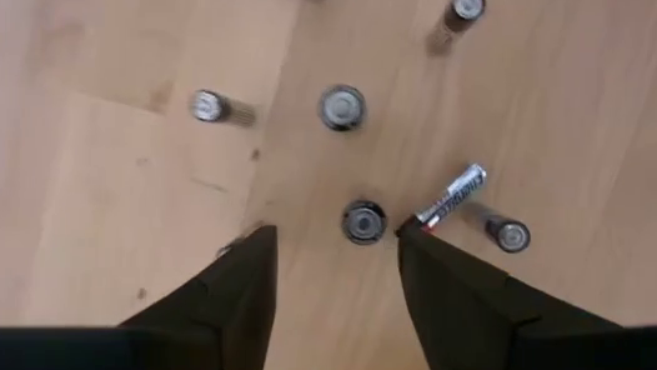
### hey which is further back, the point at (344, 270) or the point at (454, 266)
the point at (344, 270)

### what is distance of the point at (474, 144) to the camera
roughly 0.166 m

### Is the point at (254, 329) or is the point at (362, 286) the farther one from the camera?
the point at (362, 286)

